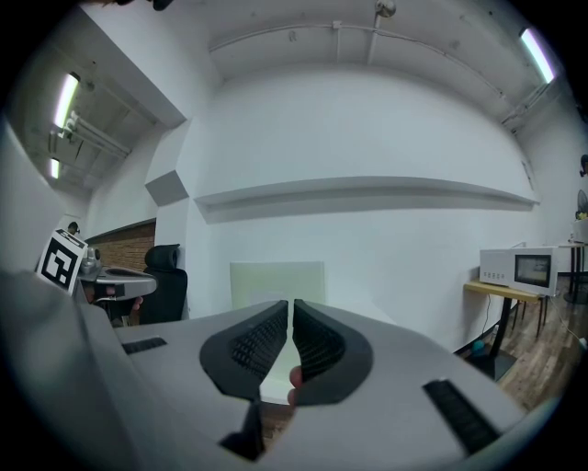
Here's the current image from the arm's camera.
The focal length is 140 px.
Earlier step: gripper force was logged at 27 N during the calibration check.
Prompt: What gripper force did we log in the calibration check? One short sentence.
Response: The logged gripper force was 27 N.

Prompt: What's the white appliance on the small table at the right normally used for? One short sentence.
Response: It looks like a microwave, which is normally used for heating food.

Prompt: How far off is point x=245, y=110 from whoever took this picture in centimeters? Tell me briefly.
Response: I'd estimate 88.1 cm.

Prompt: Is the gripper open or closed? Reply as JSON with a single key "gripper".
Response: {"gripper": "closed"}

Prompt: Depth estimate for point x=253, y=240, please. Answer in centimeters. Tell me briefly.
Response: Its depth is about 88.2 cm.

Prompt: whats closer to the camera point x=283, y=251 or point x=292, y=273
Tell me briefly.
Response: Looks like point x=292, y=273.

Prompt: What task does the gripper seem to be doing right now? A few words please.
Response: Unclear, no object being handled

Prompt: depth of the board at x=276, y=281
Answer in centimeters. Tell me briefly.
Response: 28.6 cm.

